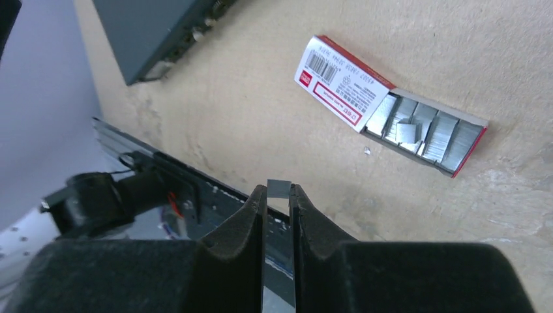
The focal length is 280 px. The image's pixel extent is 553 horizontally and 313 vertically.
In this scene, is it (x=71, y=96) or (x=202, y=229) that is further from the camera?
(x=71, y=96)

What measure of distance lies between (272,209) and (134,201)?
0.739ft

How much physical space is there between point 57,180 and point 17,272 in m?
0.323

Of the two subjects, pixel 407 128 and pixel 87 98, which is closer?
pixel 407 128

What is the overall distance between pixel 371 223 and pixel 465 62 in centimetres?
13.7

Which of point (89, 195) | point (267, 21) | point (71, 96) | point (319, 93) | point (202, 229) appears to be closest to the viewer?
point (319, 93)

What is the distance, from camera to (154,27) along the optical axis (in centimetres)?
27.5

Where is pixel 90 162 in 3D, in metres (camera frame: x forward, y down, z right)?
(0.643, 0.002, -0.439)

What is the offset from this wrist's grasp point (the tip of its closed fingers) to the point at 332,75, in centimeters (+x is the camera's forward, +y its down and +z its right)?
(5.0, -7.6, 3.8)

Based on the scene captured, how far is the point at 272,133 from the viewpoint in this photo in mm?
280

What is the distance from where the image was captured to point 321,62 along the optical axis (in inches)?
7.97

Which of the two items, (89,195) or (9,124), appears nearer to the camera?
(89,195)

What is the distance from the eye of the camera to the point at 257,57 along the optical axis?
0.261 meters

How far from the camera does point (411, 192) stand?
0.206 metres

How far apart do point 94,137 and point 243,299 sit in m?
0.713

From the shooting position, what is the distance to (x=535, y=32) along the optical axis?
0.138 metres

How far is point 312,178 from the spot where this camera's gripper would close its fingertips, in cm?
11.8

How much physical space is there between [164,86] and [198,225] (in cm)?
21.1

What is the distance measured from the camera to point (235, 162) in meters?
0.336

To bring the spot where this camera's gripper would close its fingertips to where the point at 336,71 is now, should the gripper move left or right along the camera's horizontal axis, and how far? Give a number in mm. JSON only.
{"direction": "right", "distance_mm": 40}

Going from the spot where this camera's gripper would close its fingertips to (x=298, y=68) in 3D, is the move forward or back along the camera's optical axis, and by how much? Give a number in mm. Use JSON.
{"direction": "forward", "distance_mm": 67}

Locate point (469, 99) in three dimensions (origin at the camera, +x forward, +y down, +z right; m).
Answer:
(0.165, -0.036, 0.110)

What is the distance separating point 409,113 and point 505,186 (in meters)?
0.070

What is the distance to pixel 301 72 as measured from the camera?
0.708ft

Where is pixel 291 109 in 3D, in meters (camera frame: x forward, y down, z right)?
(0.255, -0.046, 0.009)

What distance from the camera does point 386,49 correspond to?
0.186 metres

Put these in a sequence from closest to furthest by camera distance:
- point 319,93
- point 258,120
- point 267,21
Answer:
1. point 319,93
2. point 267,21
3. point 258,120
